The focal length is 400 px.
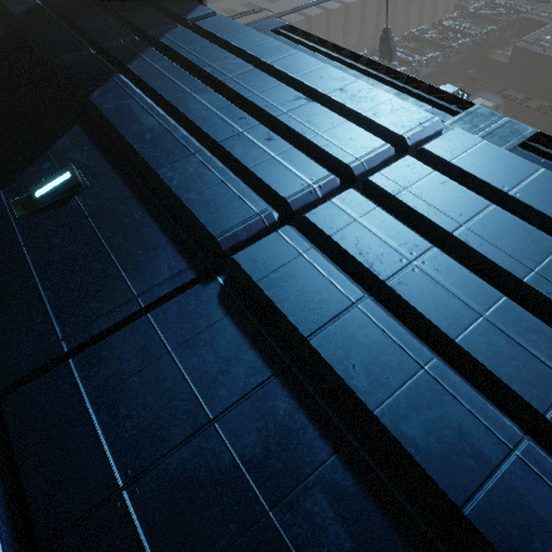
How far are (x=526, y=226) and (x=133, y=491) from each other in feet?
13.7

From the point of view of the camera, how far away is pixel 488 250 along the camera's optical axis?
379 cm

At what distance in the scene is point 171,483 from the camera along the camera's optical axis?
2.99 meters

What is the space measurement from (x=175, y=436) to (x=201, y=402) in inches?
11.9

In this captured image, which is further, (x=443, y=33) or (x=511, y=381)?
(x=443, y=33)

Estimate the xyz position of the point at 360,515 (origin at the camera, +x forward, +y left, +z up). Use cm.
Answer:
(279, -56, -157)

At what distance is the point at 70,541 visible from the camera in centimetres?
283

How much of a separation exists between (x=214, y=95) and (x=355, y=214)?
3325 mm

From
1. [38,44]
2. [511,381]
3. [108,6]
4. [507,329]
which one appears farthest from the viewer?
[108,6]

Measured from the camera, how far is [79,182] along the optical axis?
5.09m

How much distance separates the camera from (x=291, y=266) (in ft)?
12.6

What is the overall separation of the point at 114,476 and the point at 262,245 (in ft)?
7.44

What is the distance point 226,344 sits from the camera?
3.63 metres

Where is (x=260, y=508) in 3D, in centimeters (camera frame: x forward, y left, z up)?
(286, 10, -156)

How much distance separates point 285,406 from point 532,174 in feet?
12.3

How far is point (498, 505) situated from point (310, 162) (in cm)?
370

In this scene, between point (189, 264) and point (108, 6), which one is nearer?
point (189, 264)

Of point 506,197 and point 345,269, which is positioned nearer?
point 345,269

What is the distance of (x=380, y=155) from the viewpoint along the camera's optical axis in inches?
191

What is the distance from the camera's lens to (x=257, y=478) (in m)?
2.97

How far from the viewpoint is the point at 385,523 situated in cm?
275

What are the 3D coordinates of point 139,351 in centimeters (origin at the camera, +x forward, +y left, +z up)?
(364, 122, -65)

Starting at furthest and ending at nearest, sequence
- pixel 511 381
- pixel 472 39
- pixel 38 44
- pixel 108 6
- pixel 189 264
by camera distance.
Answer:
pixel 472 39 > pixel 108 6 > pixel 38 44 > pixel 189 264 > pixel 511 381
